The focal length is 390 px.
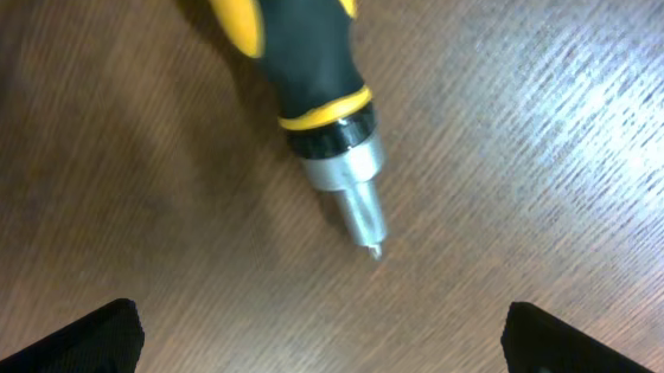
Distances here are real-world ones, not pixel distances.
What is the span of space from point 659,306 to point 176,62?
0.195 metres

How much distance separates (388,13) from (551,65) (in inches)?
2.01

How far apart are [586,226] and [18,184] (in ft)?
0.627

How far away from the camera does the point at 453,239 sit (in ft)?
0.444

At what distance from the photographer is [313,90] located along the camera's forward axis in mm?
90

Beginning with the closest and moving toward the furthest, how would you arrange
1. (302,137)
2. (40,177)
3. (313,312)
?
(302,137), (40,177), (313,312)

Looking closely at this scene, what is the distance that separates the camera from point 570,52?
112mm

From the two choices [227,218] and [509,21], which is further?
[227,218]

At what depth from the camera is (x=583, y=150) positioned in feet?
0.407

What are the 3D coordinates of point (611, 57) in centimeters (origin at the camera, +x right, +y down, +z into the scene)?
(8.1, -3.8, 11.3)

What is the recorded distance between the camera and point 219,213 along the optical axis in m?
0.128

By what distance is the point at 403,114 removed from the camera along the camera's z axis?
11.7 centimetres

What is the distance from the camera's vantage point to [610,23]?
10.9cm

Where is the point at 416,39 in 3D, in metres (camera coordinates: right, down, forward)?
(0.024, -0.041, 0.108)

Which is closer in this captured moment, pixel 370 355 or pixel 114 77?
pixel 114 77

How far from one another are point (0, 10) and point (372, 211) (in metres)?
0.117

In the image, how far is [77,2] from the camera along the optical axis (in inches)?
3.95

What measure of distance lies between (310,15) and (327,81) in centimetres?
1.5

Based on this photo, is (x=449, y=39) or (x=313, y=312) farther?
(x=313, y=312)

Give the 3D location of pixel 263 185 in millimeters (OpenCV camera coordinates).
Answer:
(-22, 0, 124)

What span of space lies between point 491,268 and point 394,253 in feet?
0.120

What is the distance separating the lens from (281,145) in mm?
119

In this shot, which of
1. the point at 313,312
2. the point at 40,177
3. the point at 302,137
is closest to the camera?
the point at 302,137
